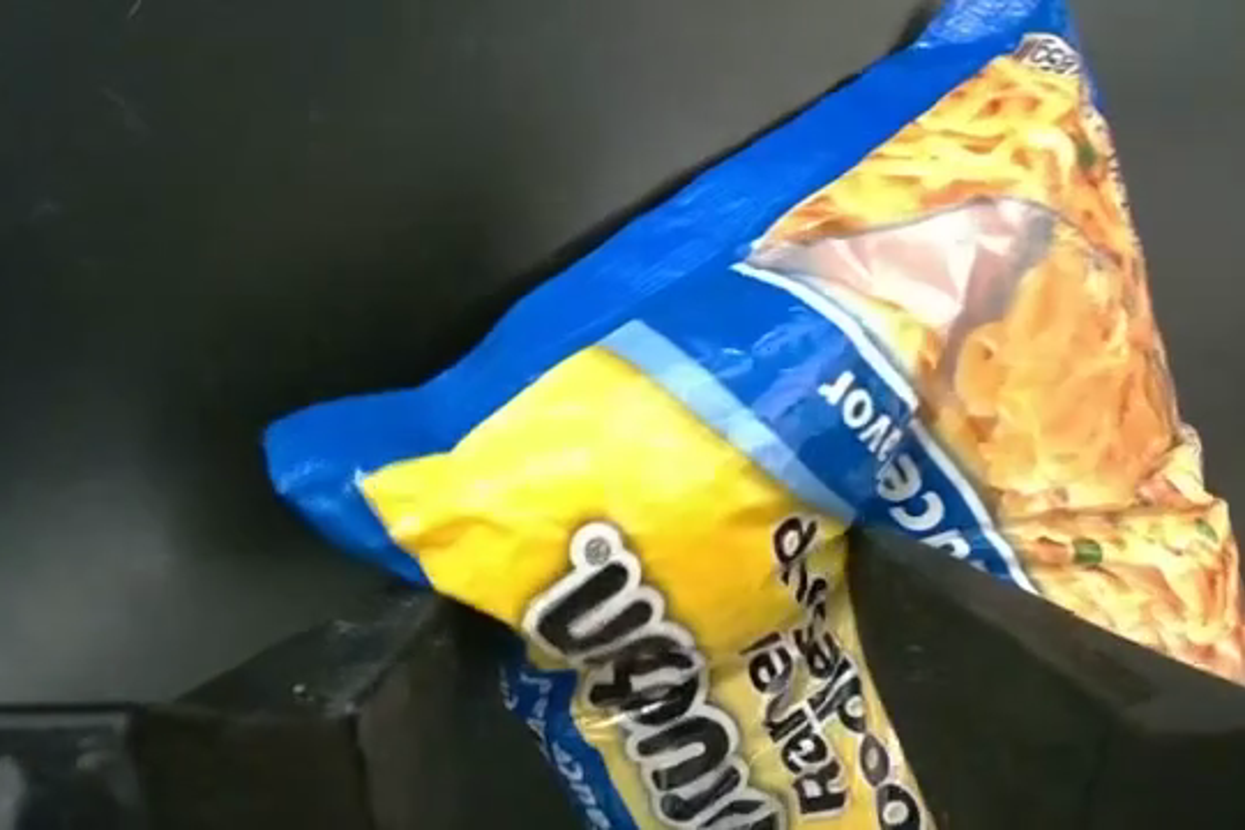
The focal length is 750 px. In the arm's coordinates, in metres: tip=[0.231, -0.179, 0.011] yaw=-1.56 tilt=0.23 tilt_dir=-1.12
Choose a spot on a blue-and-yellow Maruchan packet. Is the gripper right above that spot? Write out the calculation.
Blue-and-yellow Maruchan packet: at (787, 439)
Spot straight below the gripper: (679, 552)
Offset right in the image ≈ 0.003 m
Offset up in the image ≈ 0.024 m
Image right, in the arm's axes = (cos(yaw), sin(yaw)) = (cos(-1.56), sin(-1.56)) = (0.011, -1.000)
Image up, in the arm's axes = (-sin(yaw), cos(yaw)) = (1.000, 0.011)
Move = offset right * image right + offset up * image up = 0.003 * (0.011, -1.000) + 0.024 * (1.000, 0.011) = (0.024, -0.003) m
Target = tip + move = (0.231, -0.179) + (0.024, -0.003) = (0.255, -0.182) m
Distance to move = sqrt(0.024^2 + (-0.003)^2) = 0.024 m
Lined up (within 0.02 m)? 0.024 >= 0.02, so no
